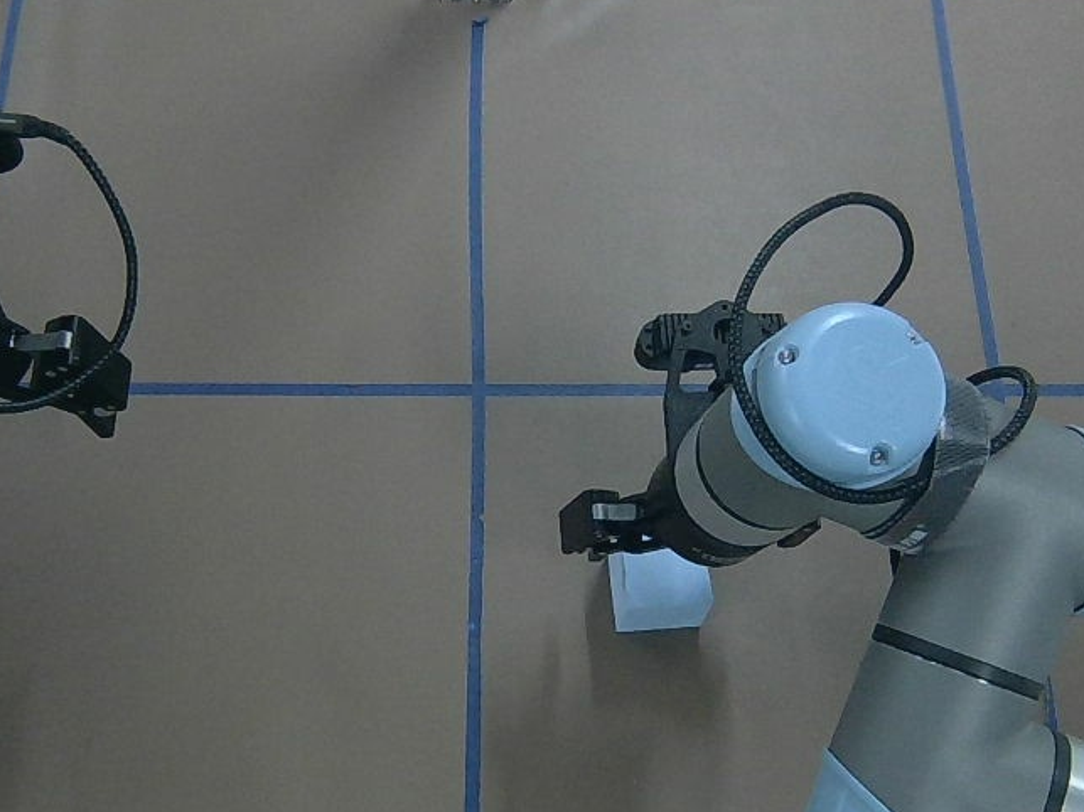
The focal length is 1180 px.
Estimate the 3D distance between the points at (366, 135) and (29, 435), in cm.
36.6
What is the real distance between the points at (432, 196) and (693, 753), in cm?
49.4
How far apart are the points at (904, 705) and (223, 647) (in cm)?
48.9
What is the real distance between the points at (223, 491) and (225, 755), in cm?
19.5
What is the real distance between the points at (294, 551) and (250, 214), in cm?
29.2
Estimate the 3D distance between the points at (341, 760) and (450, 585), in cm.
14.5
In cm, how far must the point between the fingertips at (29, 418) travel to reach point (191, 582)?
20.3
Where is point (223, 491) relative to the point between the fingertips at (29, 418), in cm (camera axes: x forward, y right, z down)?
19.2, 6.5, 3.5
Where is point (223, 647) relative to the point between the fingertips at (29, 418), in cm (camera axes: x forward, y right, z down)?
15.1, 7.5, 14.6
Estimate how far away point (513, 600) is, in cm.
84.0
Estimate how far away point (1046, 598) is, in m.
0.50
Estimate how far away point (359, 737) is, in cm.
80.3
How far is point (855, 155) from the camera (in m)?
0.98
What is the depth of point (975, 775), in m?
0.49
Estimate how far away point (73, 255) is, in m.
0.94
